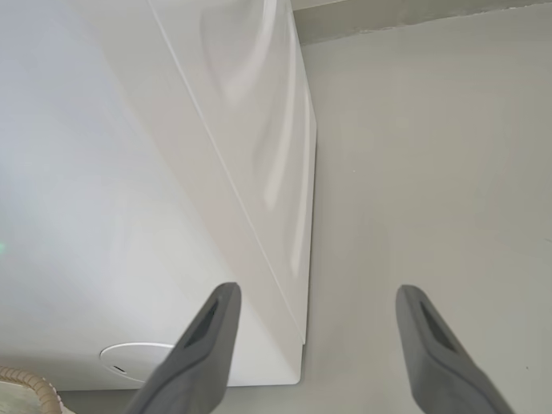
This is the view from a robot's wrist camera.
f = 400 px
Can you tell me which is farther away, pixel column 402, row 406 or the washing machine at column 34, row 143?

pixel column 402, row 406

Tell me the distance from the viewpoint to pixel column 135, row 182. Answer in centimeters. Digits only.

17.1

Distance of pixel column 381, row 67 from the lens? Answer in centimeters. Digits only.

74.3

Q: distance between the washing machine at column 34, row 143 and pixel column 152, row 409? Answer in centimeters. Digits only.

13.1

